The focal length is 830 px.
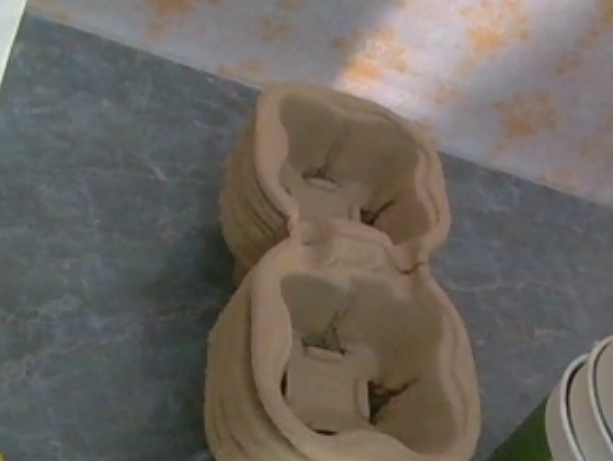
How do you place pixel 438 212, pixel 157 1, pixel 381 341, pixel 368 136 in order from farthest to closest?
pixel 157 1
pixel 368 136
pixel 438 212
pixel 381 341

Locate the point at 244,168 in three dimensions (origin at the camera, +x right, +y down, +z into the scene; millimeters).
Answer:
(-29, -31, 410)

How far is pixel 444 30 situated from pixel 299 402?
31.6cm

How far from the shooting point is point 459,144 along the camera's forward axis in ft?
2.15

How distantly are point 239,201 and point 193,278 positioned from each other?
0.184 feet

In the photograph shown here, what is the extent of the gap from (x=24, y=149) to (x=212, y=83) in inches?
5.57

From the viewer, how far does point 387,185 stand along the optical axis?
460mm

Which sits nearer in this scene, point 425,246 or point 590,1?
point 425,246

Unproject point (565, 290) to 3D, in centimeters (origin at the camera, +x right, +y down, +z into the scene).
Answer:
(18.6, 4.3, 58.4)

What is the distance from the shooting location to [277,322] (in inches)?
13.25

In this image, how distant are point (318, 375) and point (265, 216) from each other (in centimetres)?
7.7

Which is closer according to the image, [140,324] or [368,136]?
[140,324]

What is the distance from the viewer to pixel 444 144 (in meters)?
0.66

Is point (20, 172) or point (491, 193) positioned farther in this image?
point (491, 193)

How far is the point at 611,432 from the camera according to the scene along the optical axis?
12.63 inches

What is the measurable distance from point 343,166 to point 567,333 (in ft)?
0.69

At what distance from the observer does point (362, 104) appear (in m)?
0.46

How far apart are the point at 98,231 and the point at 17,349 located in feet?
0.26

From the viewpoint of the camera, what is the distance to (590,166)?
68.9 centimetres

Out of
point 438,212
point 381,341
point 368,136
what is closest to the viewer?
point 381,341

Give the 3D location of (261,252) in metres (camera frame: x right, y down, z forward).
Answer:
(-0.021, 0.010, 0.403)

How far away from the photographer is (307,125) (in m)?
0.44

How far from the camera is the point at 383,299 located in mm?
386
